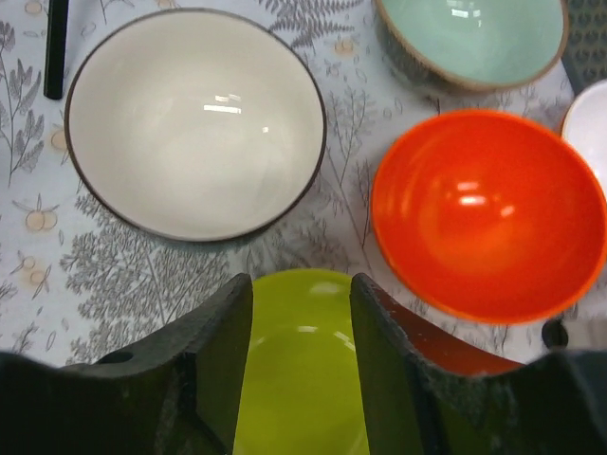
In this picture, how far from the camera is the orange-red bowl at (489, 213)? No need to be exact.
23 cm
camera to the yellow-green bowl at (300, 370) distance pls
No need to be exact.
22 cm
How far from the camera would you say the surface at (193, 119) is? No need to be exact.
24 cm
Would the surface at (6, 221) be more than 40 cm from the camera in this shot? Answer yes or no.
no
